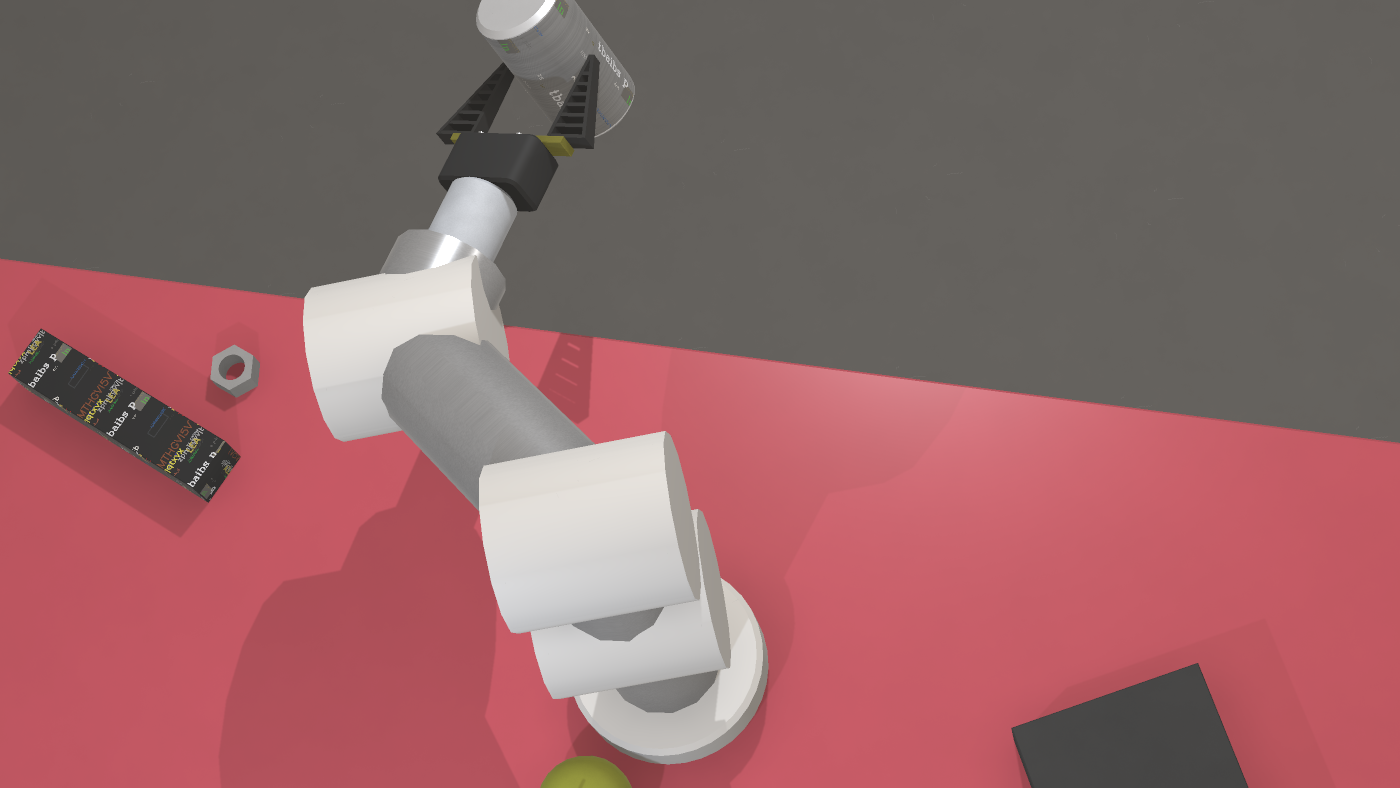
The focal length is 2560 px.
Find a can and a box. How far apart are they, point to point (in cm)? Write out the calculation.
Can: pixel (555, 54), depth ≈ 178.0 cm
Box: pixel (125, 415), depth ≈ 191.8 cm
Gap across the image ≈ 41.5 cm
Depth gap = 191.8 - 178.0 = 13.8 cm
Total distance = √(gap across the image² + depth gap²) = √(41.5² + 13.8²) = 43.7 cm
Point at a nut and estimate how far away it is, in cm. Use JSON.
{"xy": [229, 360], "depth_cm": 195.2}
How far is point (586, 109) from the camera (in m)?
1.764
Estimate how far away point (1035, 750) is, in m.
1.717
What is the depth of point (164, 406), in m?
1.916
